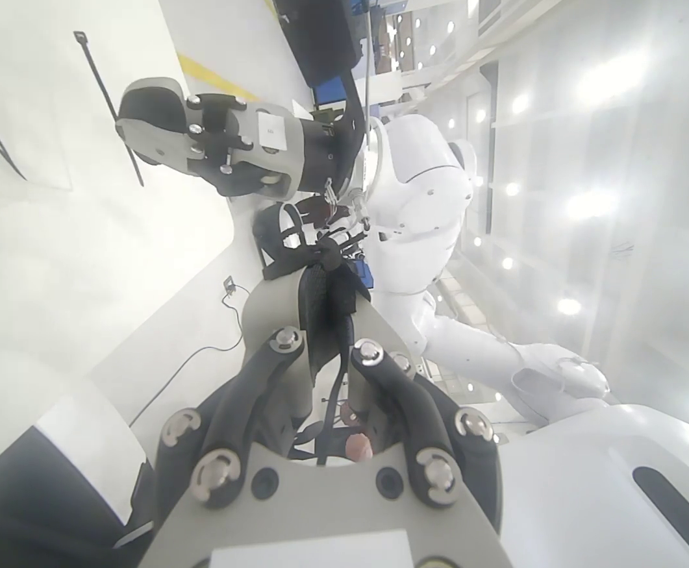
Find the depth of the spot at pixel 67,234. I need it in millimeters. approx. 273 millimeters
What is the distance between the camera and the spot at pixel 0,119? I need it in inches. approx. 9.0 inches
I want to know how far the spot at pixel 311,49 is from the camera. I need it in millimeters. approx. 133 millimeters
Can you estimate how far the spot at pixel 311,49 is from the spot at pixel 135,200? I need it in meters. approx. 0.345 meters
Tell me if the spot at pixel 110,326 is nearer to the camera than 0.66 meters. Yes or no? yes
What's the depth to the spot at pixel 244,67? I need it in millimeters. approx. 2582 millimeters
